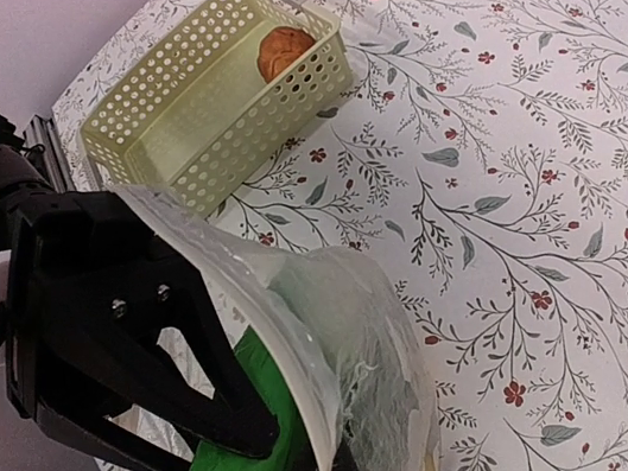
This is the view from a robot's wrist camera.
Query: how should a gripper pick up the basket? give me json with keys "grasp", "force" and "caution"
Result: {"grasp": "pinch one side wall at the rim", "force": "gentle to moderate", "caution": "keep it level so the item inside doesn't roll out"}
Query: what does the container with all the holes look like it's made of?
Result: plastic
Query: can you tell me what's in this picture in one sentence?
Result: a black robot gripper is by a whitish translucent bag and something green, on a floral-patterned surface with a perforated basket holding a round reddish-brown object.
Query: Which of the two, pixel (36, 52) or the reddish-brown toy seen at (284, 50), is further from the camera? Tell me briefly.
Result: I think pixel (36, 52).
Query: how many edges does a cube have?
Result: twelve
Query: how much farther is pixel (63, 91) compared to pixel (253, 151)
Tell me briefly.
Result: Around 12.7 inches, I think.
